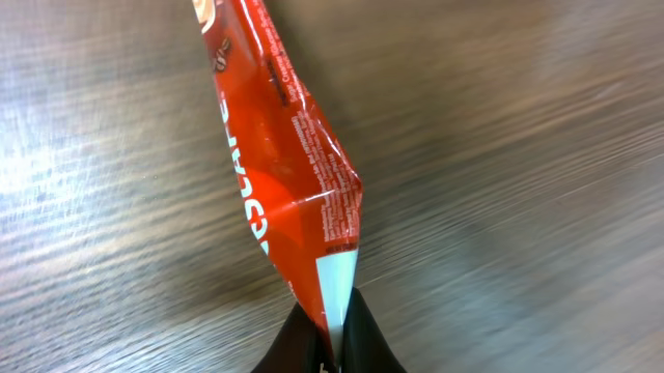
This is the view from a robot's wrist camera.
Query: What depth does the camera see the red packet @ 301,185 at?
Options: 8 cm | 17 cm | 11 cm
Result: 8 cm
Query: Give me the in-plane correction for aiming the gripper at the red packet @ 301,185.
Options: 1 cm left; 4 cm down | 1 cm left; 4 cm up
Result: 1 cm left; 4 cm up
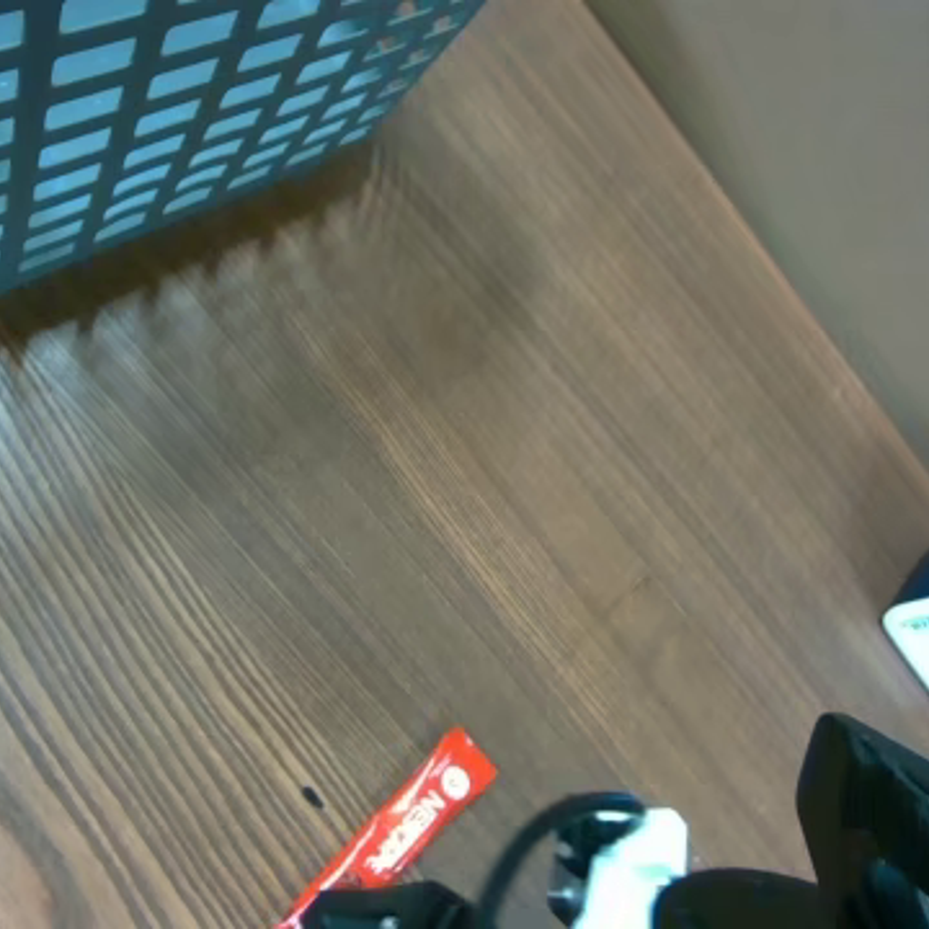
Query: What depth does the camera see the red packet @ 452,778 at?
Options: 65 cm | 42 cm | 100 cm
Result: 42 cm
Query: Give me the in-plane correction for aiming the gripper at the red packet @ 452,778.
Options: 3 cm right; 25 cm down | 3 cm left; 25 cm down | 3 cm left; 25 cm up | 3 cm right; 25 cm up
Result: 3 cm right; 25 cm down
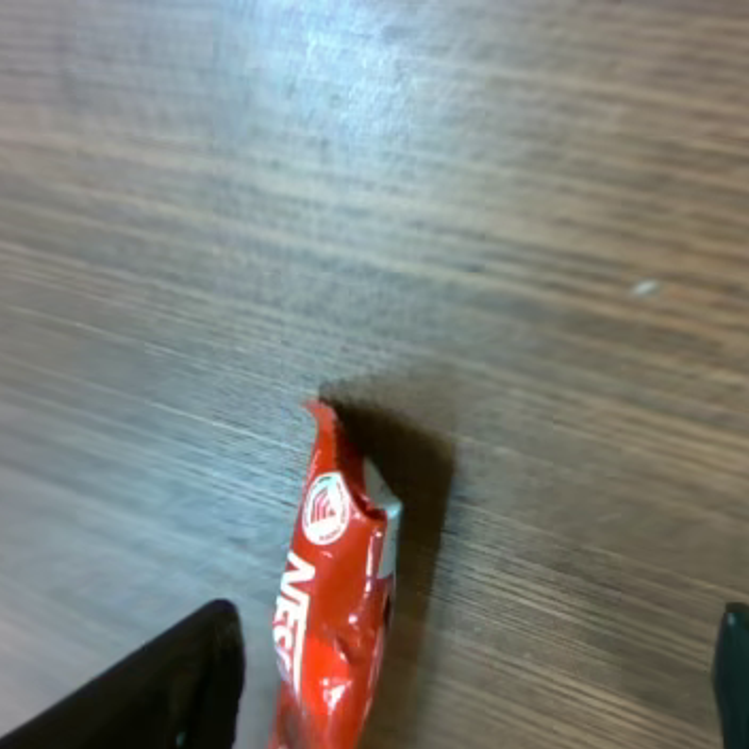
Query: What depth does the camera see the red stick pack @ 330,618 at?
Options: 14 cm | 28 cm | 58 cm | 7 cm
Result: 14 cm
